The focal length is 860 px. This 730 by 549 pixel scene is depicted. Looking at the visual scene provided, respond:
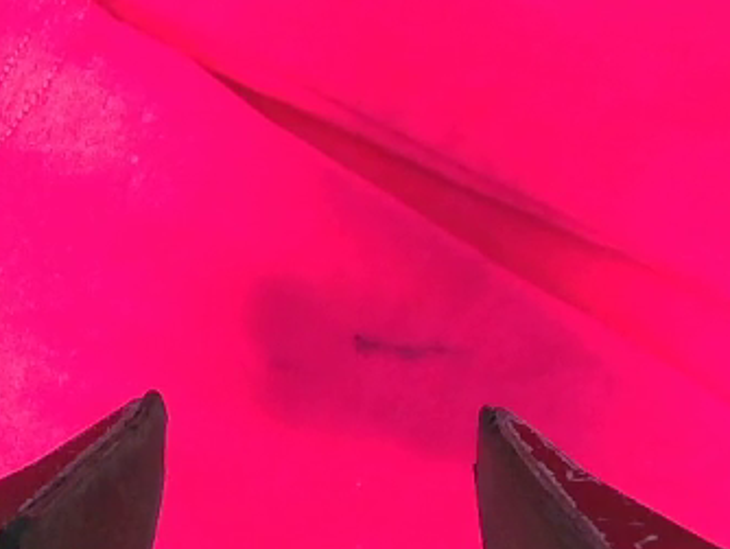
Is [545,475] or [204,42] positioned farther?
[204,42]

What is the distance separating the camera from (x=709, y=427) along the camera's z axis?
0.21m

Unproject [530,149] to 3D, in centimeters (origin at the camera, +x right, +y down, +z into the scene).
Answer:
(3.5, -2.6, 18.2)

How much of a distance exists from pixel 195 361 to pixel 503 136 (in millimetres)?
83

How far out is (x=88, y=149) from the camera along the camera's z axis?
17.2cm

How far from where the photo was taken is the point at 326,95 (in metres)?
0.17

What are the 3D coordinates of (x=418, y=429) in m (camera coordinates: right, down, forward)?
(0.013, 0.037, 0.201)

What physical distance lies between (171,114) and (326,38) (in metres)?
0.03

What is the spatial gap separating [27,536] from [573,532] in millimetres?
57

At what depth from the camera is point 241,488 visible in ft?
0.66

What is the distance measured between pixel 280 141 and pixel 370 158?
0.062 ft

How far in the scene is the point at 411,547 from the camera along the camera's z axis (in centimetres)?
21.3

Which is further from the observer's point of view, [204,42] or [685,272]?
[685,272]

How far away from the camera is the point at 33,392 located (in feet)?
0.61

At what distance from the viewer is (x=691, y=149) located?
0.19 meters

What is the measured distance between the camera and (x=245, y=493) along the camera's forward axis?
0.663 feet

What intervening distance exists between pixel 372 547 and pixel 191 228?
0.09m

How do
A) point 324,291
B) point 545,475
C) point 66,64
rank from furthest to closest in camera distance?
1. point 324,291
2. point 66,64
3. point 545,475

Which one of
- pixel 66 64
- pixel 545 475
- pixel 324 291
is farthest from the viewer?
pixel 324 291

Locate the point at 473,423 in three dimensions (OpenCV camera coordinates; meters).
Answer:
(0.026, 0.035, 0.202)

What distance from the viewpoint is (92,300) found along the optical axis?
18.3 centimetres

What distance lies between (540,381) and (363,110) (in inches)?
2.98
